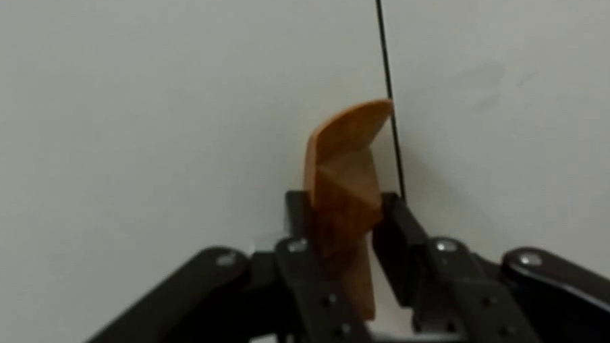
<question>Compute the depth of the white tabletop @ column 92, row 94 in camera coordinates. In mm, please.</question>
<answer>Around 166 mm.</answer>
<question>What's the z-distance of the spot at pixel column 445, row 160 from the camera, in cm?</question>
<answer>Around 18.4 cm.</answer>
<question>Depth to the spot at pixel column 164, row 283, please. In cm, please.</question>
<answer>Around 10.9 cm.</answer>
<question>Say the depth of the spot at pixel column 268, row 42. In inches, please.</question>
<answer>Around 6.5 in.</answer>
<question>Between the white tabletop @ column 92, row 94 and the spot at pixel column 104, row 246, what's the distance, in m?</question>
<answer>Around 0.058 m.</answer>
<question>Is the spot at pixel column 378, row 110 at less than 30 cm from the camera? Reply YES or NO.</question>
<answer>YES.</answer>
